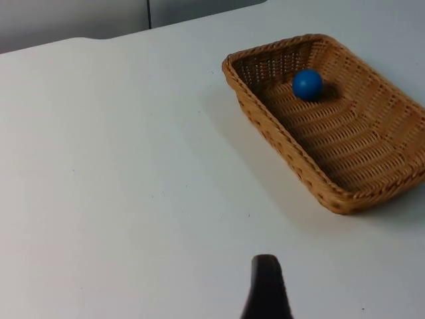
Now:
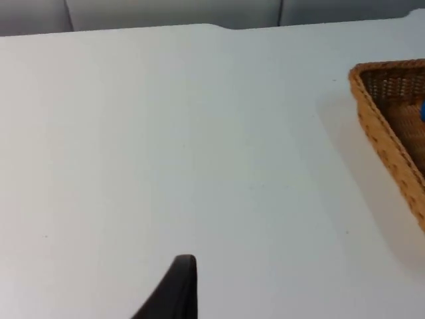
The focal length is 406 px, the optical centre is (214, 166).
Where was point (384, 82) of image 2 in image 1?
[256, 67]
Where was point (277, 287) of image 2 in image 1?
[196, 285]
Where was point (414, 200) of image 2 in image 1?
[301, 170]
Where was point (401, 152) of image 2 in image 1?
[280, 130]
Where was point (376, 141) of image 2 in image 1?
[259, 124]
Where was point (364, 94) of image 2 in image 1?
[239, 82]
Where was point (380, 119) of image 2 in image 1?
[257, 103]
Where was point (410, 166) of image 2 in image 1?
[290, 141]
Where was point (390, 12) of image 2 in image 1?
[251, 0]
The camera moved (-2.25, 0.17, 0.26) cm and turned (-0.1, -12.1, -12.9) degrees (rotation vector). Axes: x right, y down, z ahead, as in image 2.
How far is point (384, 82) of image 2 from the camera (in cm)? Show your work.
In image 1: (256, 67)
Lens distortion: small
With the camera's turn undone = (256, 67) rotated by (0.1, 12.1, 12.9) degrees = (368, 84)
Shift in x = 368 - 384 = -16 px
Pixels from centre = 368 - 214 = 154 px
Depth = (focal length * move right - pixels from centre * move ahead) / shift = (406 * (-2.25) - 154 * 0.26) / (-16) = (-913.5 - 40.04) / (-16) = -953.54 / (-16) = 59.6 cm
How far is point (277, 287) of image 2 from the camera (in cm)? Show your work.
In image 1: (196, 285)
Lens distortion: small
With the camera's turn undone = (196, 285) rotated by (0.1, 12.1, 12.9) degrees = (255, 288)
Shift in x = 255 - 277 = -22 px
Pixels from centre = 255 - 214 = 41 px
Depth = (focal length * move right - pixels from centre * move ahead) / shift = (406 * (-2.25) - 41 * 0.26) / (-22) = (-913.5 - 10.66) / (-22) = -924.16 / (-22) = 42.0 cm
